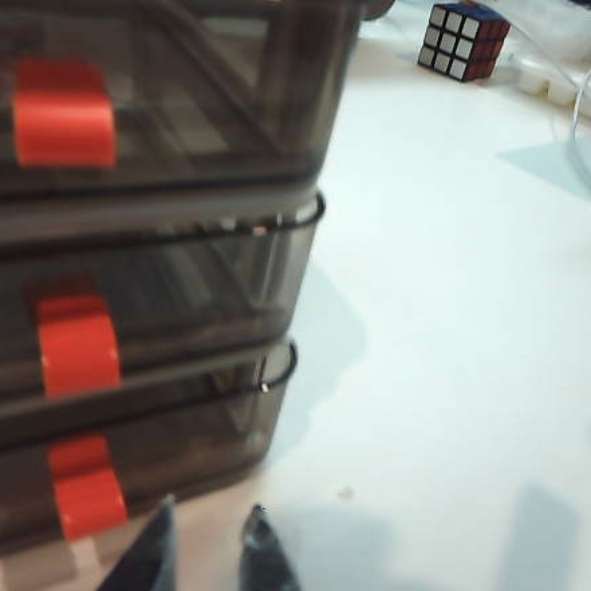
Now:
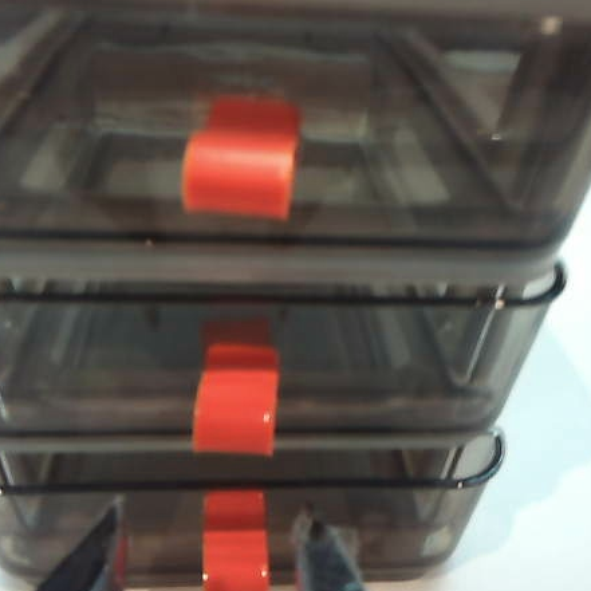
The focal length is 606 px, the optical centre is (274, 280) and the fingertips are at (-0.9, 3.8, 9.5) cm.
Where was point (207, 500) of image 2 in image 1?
[49, 453]
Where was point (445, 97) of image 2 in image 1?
[211, 61]
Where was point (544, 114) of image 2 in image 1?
[293, 71]
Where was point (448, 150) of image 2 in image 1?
[222, 106]
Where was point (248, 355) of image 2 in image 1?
[78, 305]
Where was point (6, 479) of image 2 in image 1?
out of view
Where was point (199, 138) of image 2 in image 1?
[21, 97]
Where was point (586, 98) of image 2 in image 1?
[322, 57]
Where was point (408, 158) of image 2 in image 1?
[181, 118]
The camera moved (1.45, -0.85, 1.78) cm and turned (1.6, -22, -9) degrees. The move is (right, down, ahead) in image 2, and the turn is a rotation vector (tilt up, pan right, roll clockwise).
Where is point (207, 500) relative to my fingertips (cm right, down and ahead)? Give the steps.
Match in image 1: (49, 453)
Lens distortion: small
With the camera's turn undone = (49, 453) rotated by (-1.6, 22, 9) degrees = (266, 441)
Shift in x = 266 - 207 = 59 px
Pixels from centre = 266 - 274 = -8 px
Depth = (focal length * move right - pixels from centre * move ahead) / shift = (606 * 1.45 - (-8) * 1.78) / 59 = (878.7 - (-14.24)) / 59 = 892.94 / 59 = 15.1 cm
Right of the camera = (x - centre x) * depth / focal length = (207 - 274) * 15.1 / 606 = -1.7 cm
Down from the camera = (y - centre y) * depth / focal length = (500 - 280) * 15.1 / 606 = 5.5 cm
Offset = (right, down, depth) - fingertips = (-1.7, 5.5, 15.1) - (-0.9, 3.8, 9.5) = (-0.8, 1.7, 5.6) cm
Between the fingers? no
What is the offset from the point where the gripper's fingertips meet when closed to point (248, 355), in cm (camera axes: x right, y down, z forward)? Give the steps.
Match in image 1: (78, 305)
Lens distortion: small
With the camera's turn undone = (78, 305) rotated by (-1.6, 22, 9) degrees = (313, 309)
Shift in x = 313 - 248 = 65 px
Pixels from centre = 313 - 274 = 39 px
Depth = (focal length * move right - pixels from centre * move ahead) / shift = (606 * 1.45 - 39 * 1.78) / 65 = (878.7 - 69.42) / 65 = 809.28 / 65 = 12.5 cm
Right of the camera = (x - centre x) * depth / focal length = (248 - 274) * 12.5 / 606 = -0.5 cm
Down from the camera = (y - centre y) * depth / focal length = (355 - 280) * 12.5 / 606 = 1.5 cm
Offset = (right, down, depth) - fingertips = (-0.5, 1.5, 12.5) - (-0.9, 3.8, 9.5) = (0.4, -2.3, 3.0) cm
Between the fingers? no
